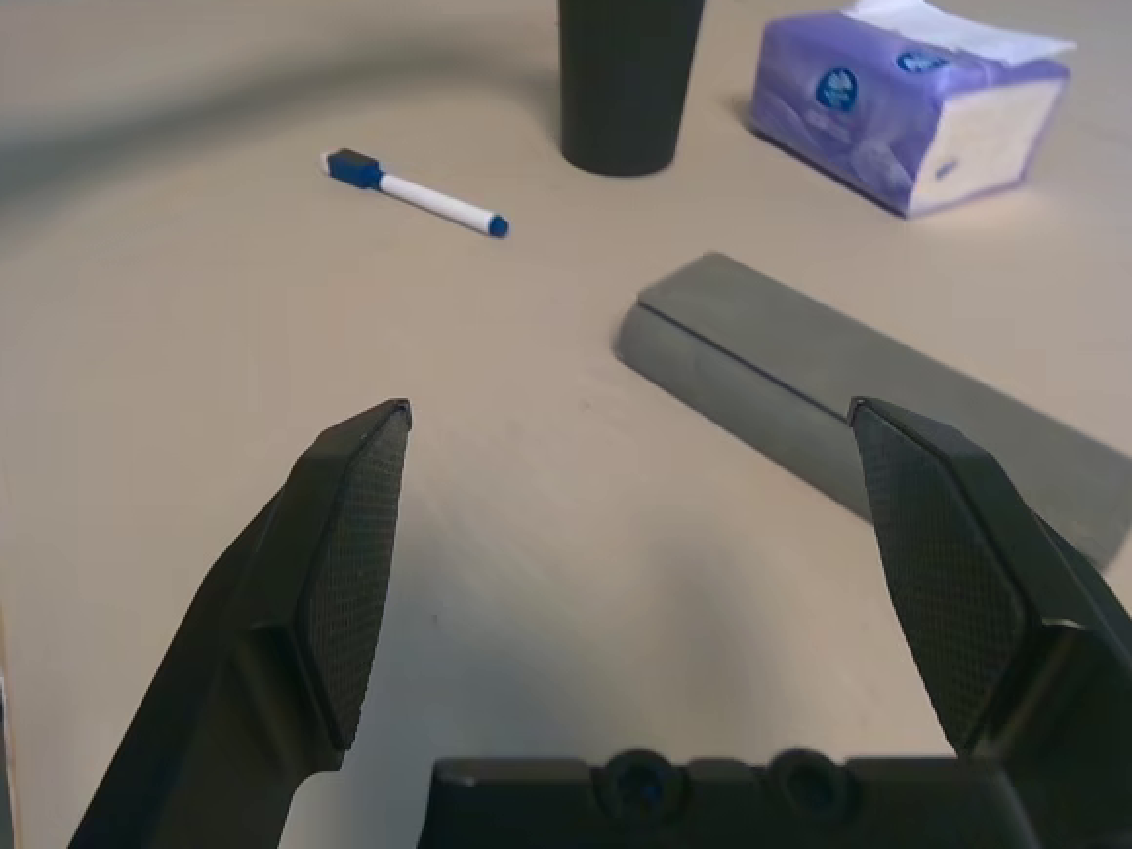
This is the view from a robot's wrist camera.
(1) Would the horizontal pixel coordinate of the centre be smaller than that of the purple tissue pack?
A: no
B: yes
Solution: B: yes
(2) Would the purple tissue pack be cut away before the middle if you cropped the photo bit by bit from its right side?
A: no
B: yes
Solution: B: yes
